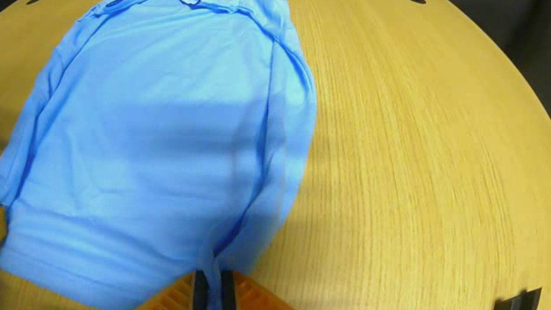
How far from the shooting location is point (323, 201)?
0.552 ft

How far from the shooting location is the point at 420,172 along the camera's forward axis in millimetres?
188

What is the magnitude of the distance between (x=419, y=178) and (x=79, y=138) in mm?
252

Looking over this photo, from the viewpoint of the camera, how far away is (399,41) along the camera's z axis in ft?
0.978

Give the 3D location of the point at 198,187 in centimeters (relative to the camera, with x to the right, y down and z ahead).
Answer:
(-4.6, 2.3, 16.6)

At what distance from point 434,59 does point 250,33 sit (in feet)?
0.721

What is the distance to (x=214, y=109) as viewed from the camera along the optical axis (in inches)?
7.98

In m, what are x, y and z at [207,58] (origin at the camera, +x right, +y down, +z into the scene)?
(-0.059, -0.100, 0.239)

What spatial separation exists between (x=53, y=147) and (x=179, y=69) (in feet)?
0.429

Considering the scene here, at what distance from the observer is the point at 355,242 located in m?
0.155

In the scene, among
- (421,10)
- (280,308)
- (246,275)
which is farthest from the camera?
(421,10)

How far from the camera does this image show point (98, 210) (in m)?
0.147

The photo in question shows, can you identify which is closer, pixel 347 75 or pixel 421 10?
pixel 347 75

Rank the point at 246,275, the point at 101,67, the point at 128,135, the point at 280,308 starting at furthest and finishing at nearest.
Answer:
1. the point at 101,67
2. the point at 128,135
3. the point at 246,275
4. the point at 280,308

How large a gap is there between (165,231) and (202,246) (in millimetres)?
24

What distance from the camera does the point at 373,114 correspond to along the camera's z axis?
0.216 m

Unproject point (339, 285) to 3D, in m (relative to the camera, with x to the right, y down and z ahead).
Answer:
(0.039, 0.080, 0.139)

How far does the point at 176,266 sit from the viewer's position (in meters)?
0.136

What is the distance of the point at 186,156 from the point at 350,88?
0.149m

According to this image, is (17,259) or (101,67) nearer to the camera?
(17,259)

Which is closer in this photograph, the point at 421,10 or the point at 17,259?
the point at 17,259

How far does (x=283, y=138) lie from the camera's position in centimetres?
18.4

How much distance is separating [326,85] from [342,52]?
0.064 m
